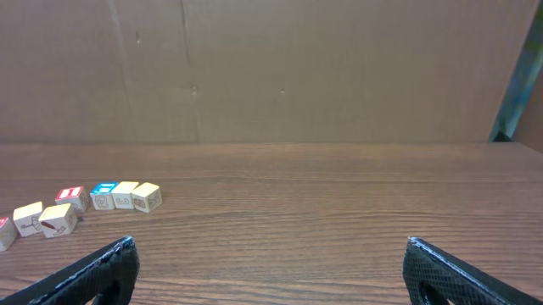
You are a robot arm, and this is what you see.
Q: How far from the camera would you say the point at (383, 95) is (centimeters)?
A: 57.6 centimeters from the camera.
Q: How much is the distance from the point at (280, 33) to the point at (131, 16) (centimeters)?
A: They're about 28.9 centimeters apart.
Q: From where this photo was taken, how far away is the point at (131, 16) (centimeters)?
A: Estimated at 52.5 centimeters.
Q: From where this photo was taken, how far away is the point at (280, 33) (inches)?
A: 20.8 inches from the camera.
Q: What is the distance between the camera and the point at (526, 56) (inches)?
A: Estimated at 20.9 inches.
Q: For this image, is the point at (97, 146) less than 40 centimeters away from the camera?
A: nope
